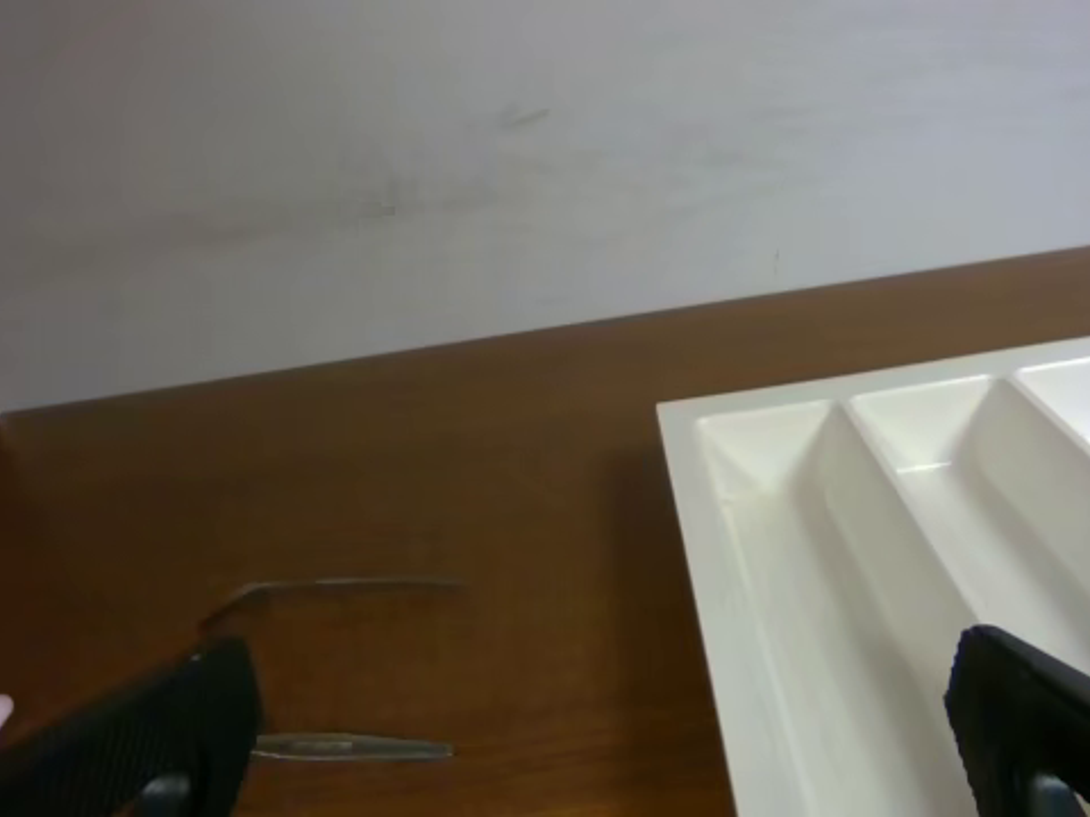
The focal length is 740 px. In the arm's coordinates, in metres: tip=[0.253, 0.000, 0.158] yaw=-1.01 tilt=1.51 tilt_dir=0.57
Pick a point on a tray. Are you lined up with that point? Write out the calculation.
Tray: at (1068, 491)
Going straight down, the gripper lands: below the image
Offset right in the image ≈ 0.178 m
Offset up in the image ≈ 0.190 m
Image right, in the arm's axes = (cos(yaw), sin(yaw)) = (cos(-1.01), sin(-1.01)) = (0.532, -0.847)
Image up, in the arm's axes = (-sin(yaw), cos(yaw)) = (0.847, 0.532)
Move = offset right * image right + offset up * image up = 0.178 * (0.532, -0.847) + 0.190 * (0.847, 0.532) = (0.256, -0.050) m
Target = tip + move = (0.253, 0.000) + (0.256, -0.050) = (0.509, -0.050) m
Length of the move = sqrt(0.256^2 + (-0.050)^2) = 0.261 m
Lined up (within 0.02 m)? 0.261 >= 0.02, so no
